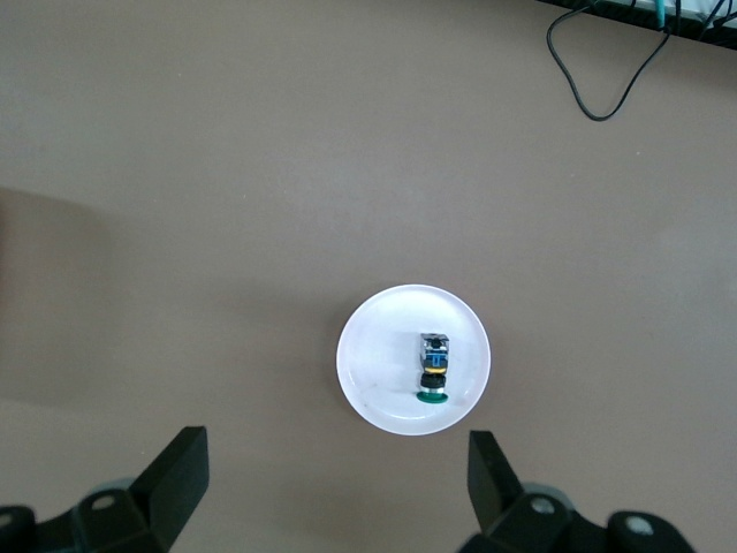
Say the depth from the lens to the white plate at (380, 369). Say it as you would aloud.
Five hundred fifty-three millimetres.
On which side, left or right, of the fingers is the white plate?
Right.
